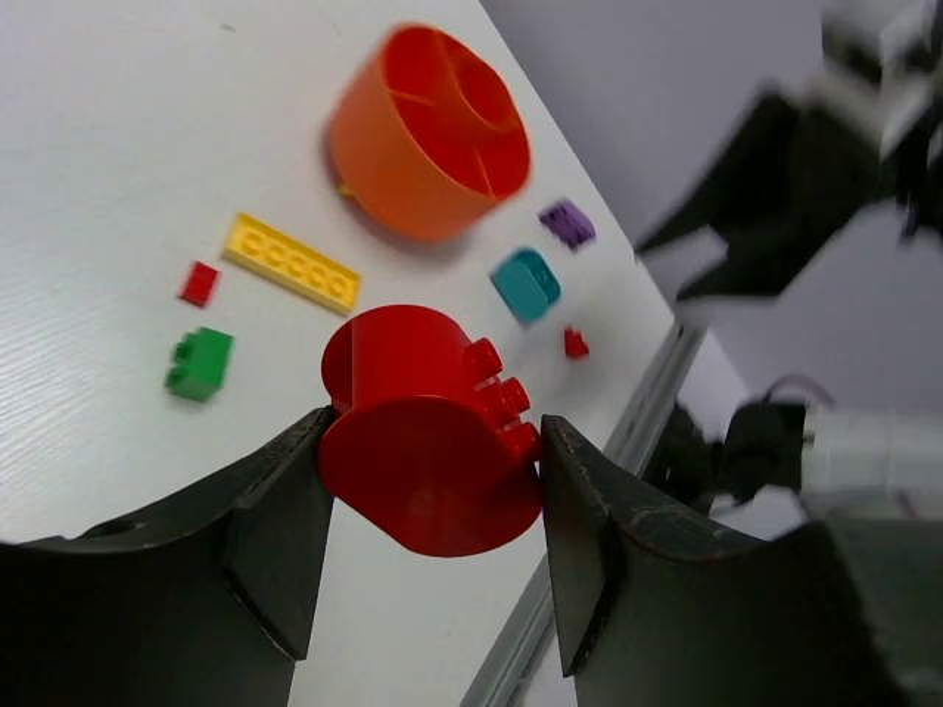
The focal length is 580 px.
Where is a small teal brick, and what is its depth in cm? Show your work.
Location: (525, 283)
Edge pixels: (508, 259), (546, 311)
Apparent span = √((546 - 508)² + (311 - 259)²) = 64 px
Physical span ≈ 5.9 cm
Distance from the camera = focal length × physical span / apparent span = 580 × 5.9 / 64 = 53.5 cm
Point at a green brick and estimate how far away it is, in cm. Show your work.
Location: (201, 354)
Edge pixels: (188, 399), (210, 330)
Apparent span = √((210 - 188)² + (399 - 330)²) = 72 px
Physical span ≈ 4.1 cm
Distance from the camera = focal length × physical span / apparent span = 580 × 4.1 / 72 = 33.0 cm
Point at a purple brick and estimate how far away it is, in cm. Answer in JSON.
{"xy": [562, 217], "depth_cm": 62.6}
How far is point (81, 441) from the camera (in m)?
0.289
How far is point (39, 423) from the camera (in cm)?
27.9
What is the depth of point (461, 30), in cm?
65.8
